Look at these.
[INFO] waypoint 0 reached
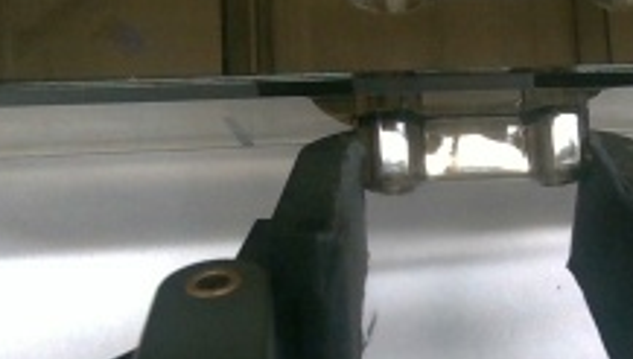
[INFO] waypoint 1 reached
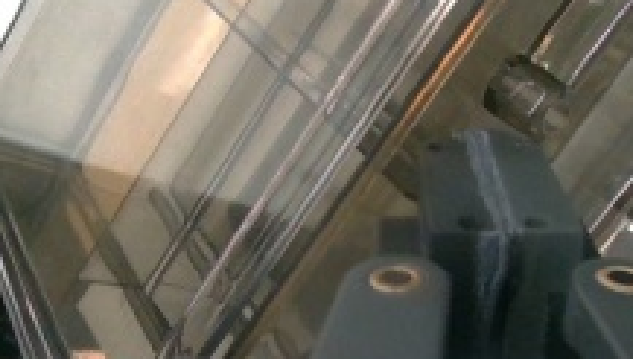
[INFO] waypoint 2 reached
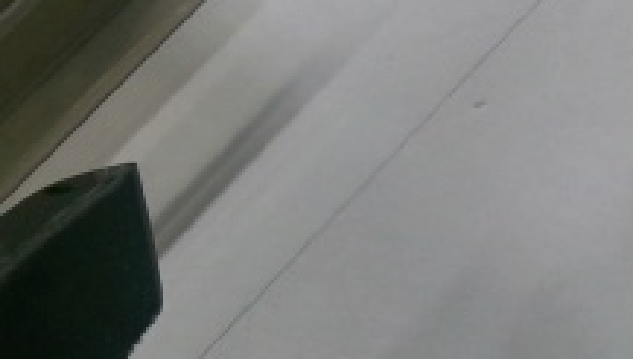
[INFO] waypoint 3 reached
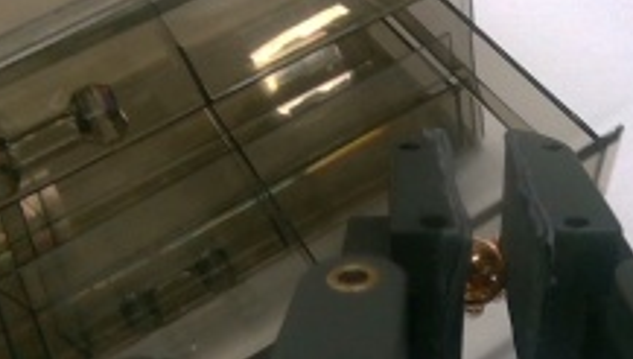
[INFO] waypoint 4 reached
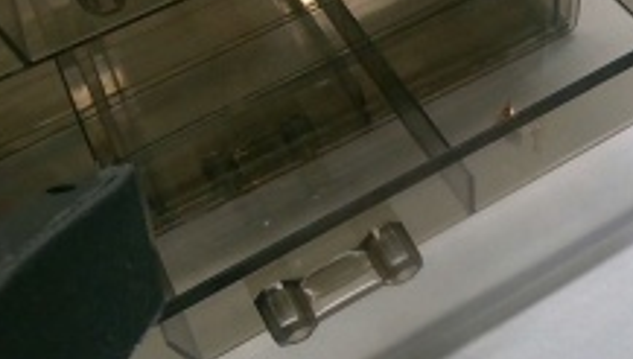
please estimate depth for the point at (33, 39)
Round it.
approximately 15cm
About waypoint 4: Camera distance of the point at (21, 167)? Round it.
approximately 17cm
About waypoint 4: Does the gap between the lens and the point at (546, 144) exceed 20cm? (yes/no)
no
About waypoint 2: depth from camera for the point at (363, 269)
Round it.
approximately 15cm
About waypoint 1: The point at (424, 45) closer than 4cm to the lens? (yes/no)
no
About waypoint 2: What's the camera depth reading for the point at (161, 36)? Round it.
approximately 16cm
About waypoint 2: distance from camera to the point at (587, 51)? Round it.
approximately 15cm
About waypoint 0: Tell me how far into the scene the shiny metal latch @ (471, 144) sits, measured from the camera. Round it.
approximately 10cm
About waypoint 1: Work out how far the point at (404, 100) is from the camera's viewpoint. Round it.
approximately 10cm
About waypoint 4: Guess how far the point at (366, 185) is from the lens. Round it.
approximately 20cm
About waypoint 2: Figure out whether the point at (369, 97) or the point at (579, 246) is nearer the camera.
the point at (579, 246)
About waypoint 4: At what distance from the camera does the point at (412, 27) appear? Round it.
approximately 19cm
